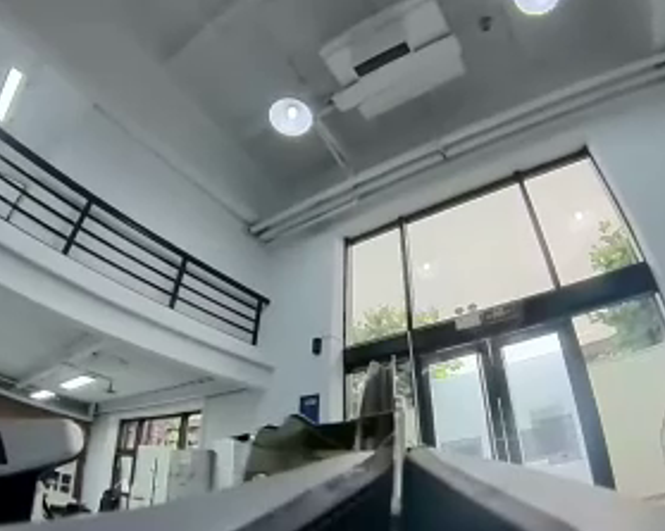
the spot at pixel (442, 17) z distance from camera	10 ft
the spot at pixel (585, 220) distance to camera	10 ft
the spot at pixel (644, 434) to the spot at pixel (442, 17) dist	14 ft
camera depth of the spot at pixel (320, 67)	15 ft
lens-to-spot at pixel (139, 217) distance	13 ft
which farther the spot at pixel (644, 434) or the spot at pixel (170, 289)	The spot at pixel (170, 289)
